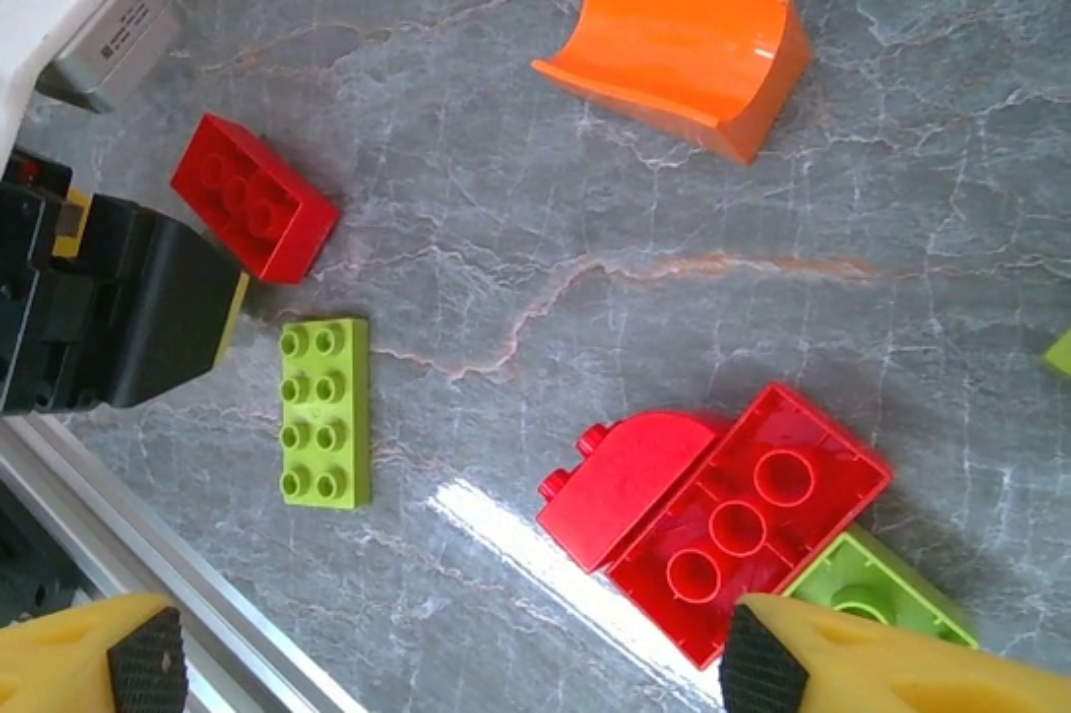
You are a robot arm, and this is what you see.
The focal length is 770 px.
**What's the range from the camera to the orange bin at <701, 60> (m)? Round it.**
approximately 0.18 metres

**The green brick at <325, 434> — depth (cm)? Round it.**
approximately 26 centimetres

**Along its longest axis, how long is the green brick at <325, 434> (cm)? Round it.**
approximately 6 centimetres

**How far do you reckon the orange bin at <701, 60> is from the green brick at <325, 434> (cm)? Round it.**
approximately 16 centimetres

